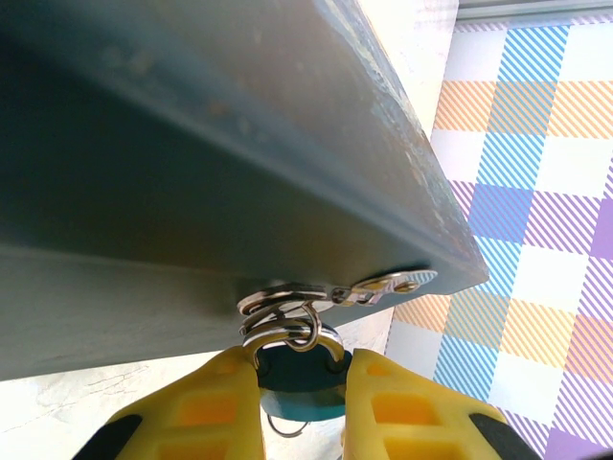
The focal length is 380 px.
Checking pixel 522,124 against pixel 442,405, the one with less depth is pixel 442,405.
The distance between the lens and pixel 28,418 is 14.4 cm.
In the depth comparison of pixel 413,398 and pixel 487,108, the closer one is pixel 413,398.
